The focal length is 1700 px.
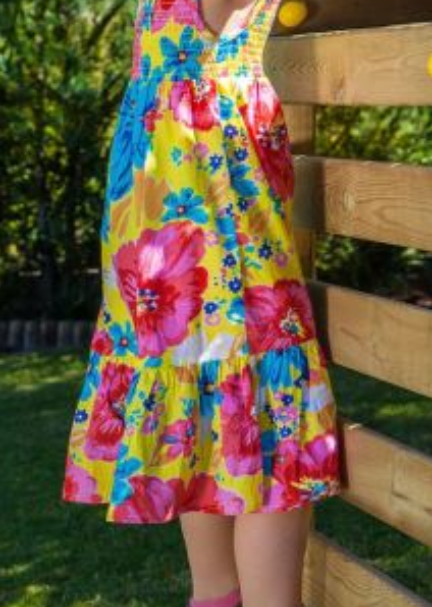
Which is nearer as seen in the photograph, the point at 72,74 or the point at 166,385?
the point at 166,385

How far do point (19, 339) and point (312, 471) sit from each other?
820cm

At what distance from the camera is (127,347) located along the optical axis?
2574 mm

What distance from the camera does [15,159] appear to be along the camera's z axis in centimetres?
1046

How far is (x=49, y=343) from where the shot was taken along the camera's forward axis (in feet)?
34.7

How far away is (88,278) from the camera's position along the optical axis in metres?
10.8

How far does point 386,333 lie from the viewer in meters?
2.42

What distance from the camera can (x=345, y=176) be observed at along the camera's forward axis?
8.39 feet

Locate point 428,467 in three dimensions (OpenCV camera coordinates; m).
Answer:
(0.29, 0.22, 2.27)

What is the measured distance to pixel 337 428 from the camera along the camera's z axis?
2608mm

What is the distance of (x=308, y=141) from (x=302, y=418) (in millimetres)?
548

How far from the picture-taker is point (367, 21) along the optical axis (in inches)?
112

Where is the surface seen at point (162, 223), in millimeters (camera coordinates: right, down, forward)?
(-80, -120, 2529)

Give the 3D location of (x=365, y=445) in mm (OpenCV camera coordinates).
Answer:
(221, 209, 2507)

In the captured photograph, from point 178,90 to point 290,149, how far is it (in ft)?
0.92

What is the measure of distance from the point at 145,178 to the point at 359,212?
32 cm

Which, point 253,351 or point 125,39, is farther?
point 125,39

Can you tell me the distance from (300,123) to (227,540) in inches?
27.8

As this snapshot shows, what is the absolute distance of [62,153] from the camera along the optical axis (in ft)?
34.4

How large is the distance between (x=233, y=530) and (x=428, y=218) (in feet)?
2.25

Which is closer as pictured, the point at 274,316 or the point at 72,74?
the point at 274,316
